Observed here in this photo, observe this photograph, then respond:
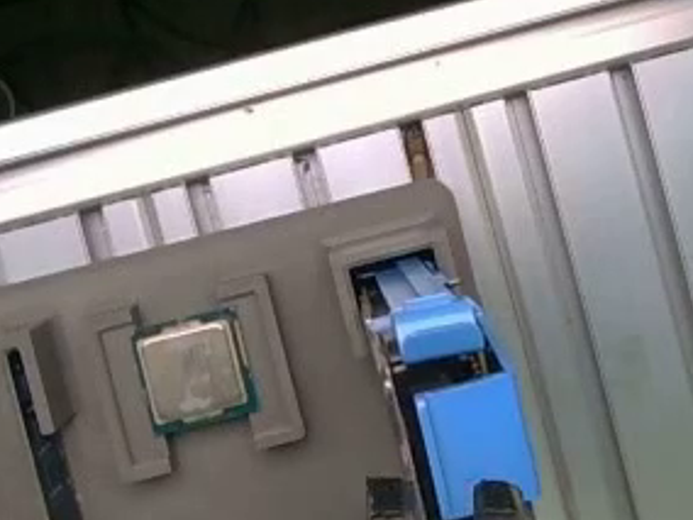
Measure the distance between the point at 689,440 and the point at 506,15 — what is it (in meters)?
0.171

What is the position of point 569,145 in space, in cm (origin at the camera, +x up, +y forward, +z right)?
(4.2, 34.9, 8.2)

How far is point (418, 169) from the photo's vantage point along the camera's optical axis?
354mm

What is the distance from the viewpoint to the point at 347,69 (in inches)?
13.59

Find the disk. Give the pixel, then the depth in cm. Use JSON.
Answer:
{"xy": [459, 435], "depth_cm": 19.4}

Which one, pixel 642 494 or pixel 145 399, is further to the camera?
pixel 642 494

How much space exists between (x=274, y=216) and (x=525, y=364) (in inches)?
4.15

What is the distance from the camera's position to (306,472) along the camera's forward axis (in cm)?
35.5

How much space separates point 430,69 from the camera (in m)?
0.347

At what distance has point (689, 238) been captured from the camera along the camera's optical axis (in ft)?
1.159

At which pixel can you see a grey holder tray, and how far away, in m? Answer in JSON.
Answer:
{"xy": [252, 494], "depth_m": 0.356}

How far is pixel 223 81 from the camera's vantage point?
0.345 metres

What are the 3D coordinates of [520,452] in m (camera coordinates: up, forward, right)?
(-0.037, 0.192, 0.034)

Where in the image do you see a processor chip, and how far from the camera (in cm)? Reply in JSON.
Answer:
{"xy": [191, 369], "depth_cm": 33.8}

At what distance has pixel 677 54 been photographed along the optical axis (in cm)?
34.5

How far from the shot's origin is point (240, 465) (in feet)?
1.163

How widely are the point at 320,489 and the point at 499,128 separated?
0.144m

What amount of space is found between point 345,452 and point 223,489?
0.149 ft
